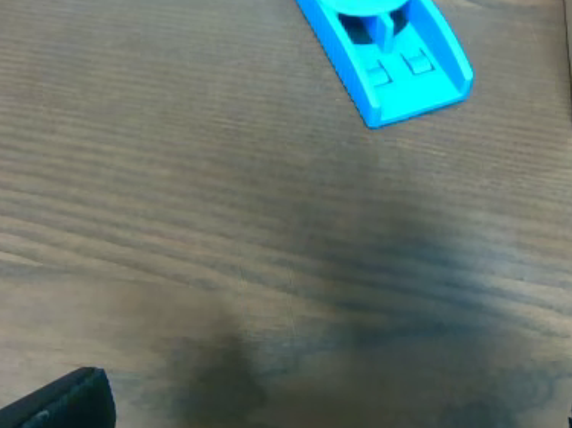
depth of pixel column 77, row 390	9.0 centimetres
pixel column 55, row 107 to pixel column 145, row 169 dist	5.8 centimetres
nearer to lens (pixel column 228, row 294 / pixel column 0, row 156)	pixel column 228, row 294
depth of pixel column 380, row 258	19.2 centimetres
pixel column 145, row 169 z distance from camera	21.8 centimetres
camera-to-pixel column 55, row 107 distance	23.8 centimetres
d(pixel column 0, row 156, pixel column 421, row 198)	18.1 centimetres
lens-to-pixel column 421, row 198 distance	20.4 centimetres
